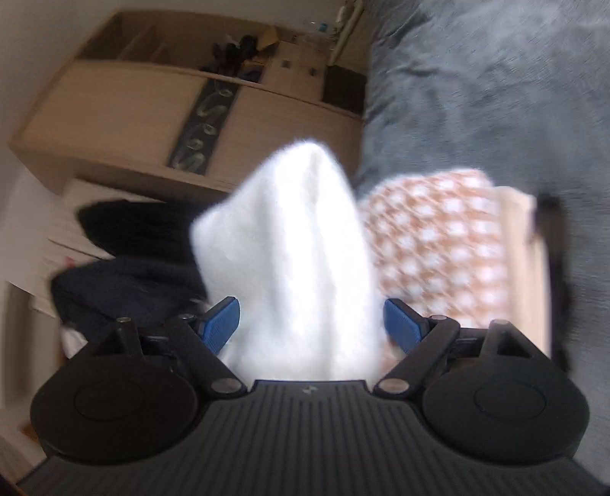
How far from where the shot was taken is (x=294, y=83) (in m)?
1.449

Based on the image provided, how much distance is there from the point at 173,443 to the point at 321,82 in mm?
1773

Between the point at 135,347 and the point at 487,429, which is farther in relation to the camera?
the point at 135,347

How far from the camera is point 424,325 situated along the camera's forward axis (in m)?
0.098

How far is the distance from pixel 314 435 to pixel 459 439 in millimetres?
29

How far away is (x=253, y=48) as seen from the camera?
1.474 meters

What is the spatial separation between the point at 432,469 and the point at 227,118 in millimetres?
1418

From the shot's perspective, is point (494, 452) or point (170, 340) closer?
point (494, 452)

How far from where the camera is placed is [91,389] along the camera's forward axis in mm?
46

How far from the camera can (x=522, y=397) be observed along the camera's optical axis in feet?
0.150

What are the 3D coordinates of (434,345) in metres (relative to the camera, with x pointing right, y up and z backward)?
(0.037, -0.030, -0.077)

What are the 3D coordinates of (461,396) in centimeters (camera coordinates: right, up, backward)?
(3.3, -3.3, -5.1)

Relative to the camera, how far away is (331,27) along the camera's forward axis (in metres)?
1.320

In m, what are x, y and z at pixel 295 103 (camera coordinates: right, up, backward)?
(-0.078, 0.731, -1.314)

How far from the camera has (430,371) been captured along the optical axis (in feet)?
0.215

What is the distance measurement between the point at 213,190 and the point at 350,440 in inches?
45.81

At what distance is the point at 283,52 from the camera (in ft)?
4.847

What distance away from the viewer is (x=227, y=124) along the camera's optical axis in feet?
3.981

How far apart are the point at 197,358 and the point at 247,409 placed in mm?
26

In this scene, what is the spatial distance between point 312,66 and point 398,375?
5.952 ft
